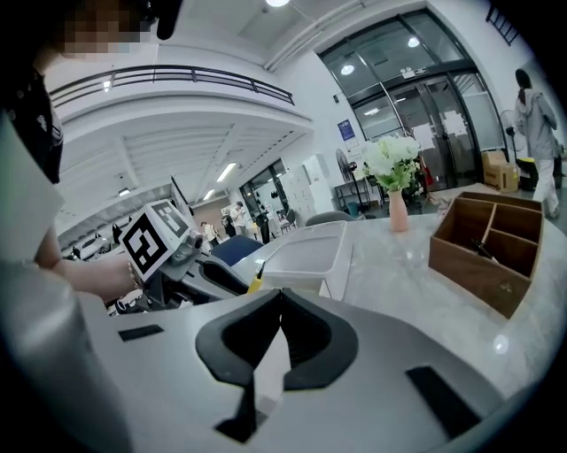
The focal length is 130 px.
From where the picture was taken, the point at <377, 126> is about 229.8 cm away.
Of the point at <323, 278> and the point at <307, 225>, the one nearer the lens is the point at <323, 278>.
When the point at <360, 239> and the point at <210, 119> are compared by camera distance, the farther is the point at <210, 119>.
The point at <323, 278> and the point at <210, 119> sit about 229.4 cm from each other.
